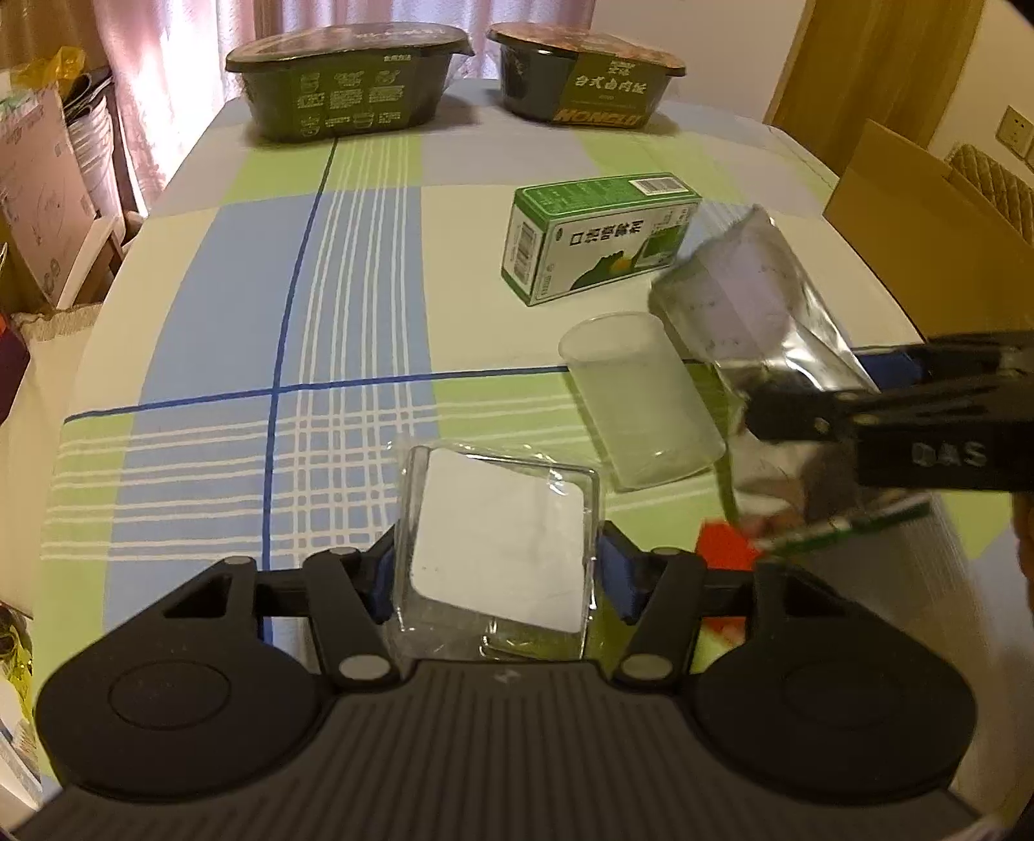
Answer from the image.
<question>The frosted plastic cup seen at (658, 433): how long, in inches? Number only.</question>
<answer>3.2</answer>
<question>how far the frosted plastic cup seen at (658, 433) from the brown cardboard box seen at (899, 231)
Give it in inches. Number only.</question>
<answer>14.5</answer>
